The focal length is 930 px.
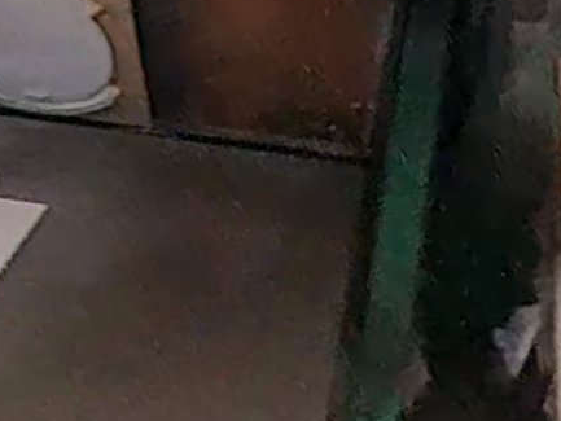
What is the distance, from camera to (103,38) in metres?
1.173

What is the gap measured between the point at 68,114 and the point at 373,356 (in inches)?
22.40

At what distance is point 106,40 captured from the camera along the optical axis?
1177 millimetres

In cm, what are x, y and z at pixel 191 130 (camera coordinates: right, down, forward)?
(-12.3, -11.0, 127.5)

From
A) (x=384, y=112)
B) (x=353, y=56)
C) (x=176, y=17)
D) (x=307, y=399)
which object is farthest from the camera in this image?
(x=384, y=112)

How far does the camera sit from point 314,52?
1.212m

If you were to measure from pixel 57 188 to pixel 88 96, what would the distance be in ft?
0.825

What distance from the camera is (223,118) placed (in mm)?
1292

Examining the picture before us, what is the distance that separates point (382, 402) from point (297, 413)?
0.290 ft

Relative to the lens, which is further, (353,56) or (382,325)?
(353,56)

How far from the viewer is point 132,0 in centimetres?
109.7

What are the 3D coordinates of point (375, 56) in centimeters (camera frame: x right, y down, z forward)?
(12.3, -20.0, 122.5)

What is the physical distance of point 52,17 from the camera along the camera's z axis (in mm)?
1151

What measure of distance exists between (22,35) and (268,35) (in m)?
0.315

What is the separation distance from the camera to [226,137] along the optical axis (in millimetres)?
1237

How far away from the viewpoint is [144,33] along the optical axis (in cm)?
113.8

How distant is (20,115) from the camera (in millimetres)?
1231

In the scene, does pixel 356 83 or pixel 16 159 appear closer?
pixel 16 159

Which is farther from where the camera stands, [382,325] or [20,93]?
[20,93]

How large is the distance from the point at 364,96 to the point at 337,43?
148mm

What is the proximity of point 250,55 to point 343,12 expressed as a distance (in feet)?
0.489

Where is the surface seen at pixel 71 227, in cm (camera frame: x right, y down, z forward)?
(-23.7, 1.9, 104.3)

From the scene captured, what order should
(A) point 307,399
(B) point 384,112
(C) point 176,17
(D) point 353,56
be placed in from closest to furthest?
1. (A) point 307,399
2. (C) point 176,17
3. (D) point 353,56
4. (B) point 384,112
